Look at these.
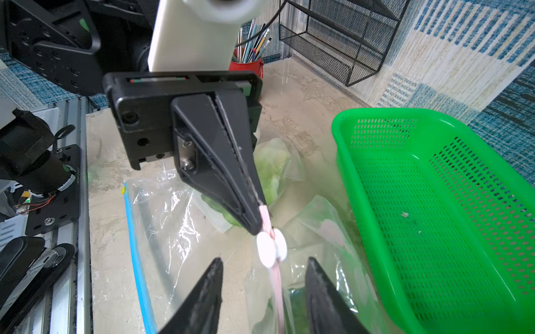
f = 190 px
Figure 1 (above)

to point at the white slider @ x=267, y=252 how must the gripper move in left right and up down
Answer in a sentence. Aiming the tool tip at the white slider @ x=267, y=252 without moving forward requires 0.1 centimetres to the right and 0.8 centimetres up.
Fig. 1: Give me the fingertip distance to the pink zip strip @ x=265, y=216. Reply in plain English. Straight-line range from the fingertips to the pink zip strip @ x=265, y=216: 2.6 centimetres.
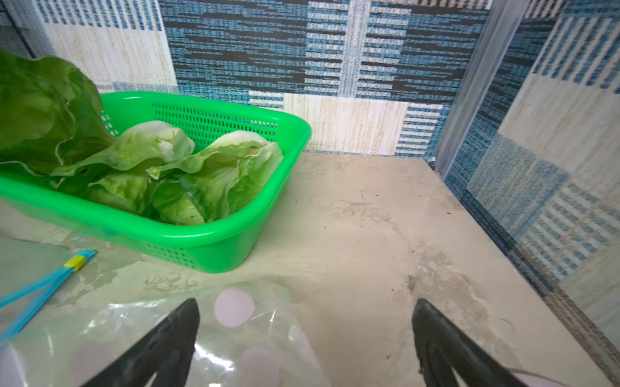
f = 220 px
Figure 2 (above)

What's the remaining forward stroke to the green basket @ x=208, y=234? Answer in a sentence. The approach-axis offset between the TCP and the green basket @ x=208, y=234 is 6.9 centimetres.
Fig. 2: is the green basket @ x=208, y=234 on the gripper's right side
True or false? false
